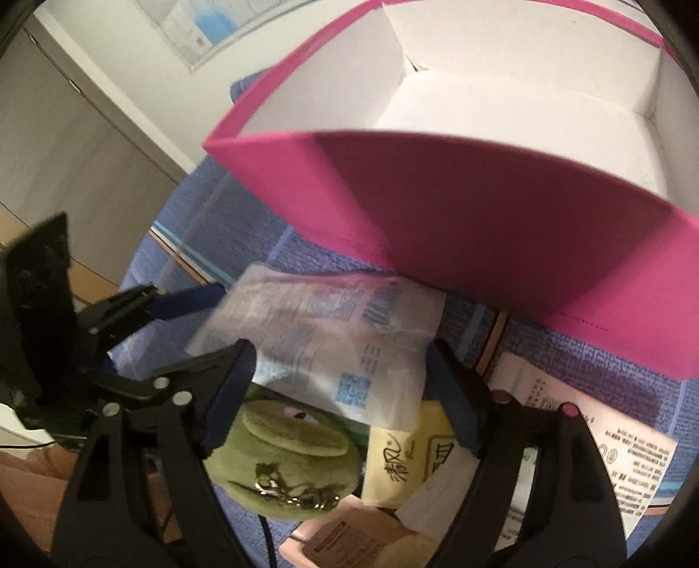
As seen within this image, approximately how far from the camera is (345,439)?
0.353 feet

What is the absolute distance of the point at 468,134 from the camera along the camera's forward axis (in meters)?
0.160

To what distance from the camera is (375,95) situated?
203 millimetres

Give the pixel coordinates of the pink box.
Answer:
(479,228)

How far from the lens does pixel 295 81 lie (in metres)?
0.140

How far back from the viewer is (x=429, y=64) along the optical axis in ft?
0.637

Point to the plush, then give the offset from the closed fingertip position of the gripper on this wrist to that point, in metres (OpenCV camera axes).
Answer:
(283, 455), offset (-0.026, 0.042, -0.035)

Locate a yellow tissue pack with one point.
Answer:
(402,462)

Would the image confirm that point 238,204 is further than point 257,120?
Yes

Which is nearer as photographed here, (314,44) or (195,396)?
(195,396)

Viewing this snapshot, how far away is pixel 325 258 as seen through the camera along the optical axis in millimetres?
177

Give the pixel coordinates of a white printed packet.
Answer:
(611,433)

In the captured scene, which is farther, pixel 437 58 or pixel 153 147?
pixel 153 147

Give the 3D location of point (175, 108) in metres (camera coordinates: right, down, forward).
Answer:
(-0.509, -0.506, 0.587)

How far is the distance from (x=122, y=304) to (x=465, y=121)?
0.909 ft

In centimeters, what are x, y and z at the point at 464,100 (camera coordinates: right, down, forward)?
(10.7, -15.0, 17.8)

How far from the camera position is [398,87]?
222 mm

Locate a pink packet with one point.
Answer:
(350,532)

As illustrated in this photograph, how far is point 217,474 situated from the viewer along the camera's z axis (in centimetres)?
9.3

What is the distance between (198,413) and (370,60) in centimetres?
27.1

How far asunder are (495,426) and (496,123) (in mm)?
195

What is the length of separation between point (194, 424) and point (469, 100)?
0.902ft
